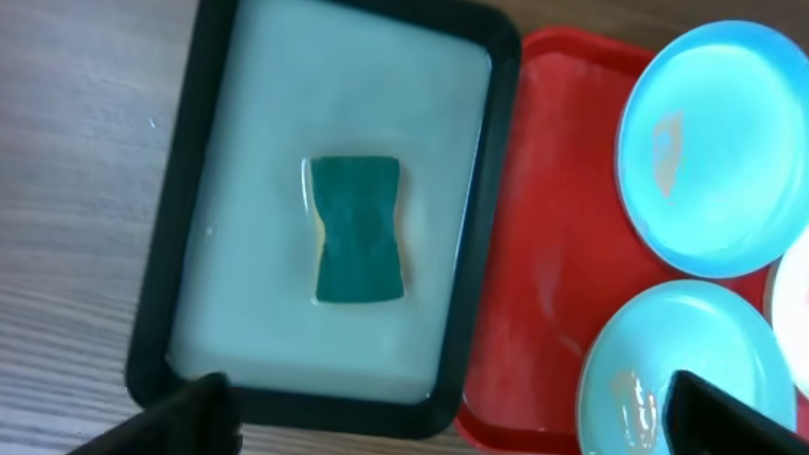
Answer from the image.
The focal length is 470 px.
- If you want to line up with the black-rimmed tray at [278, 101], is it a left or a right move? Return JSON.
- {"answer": "left"}
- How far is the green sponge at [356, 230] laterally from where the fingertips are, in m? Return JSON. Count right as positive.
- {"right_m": -0.057}
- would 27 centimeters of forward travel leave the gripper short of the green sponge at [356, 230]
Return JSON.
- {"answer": false}
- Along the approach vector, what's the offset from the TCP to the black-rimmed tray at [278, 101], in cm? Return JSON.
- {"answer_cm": 23.2}
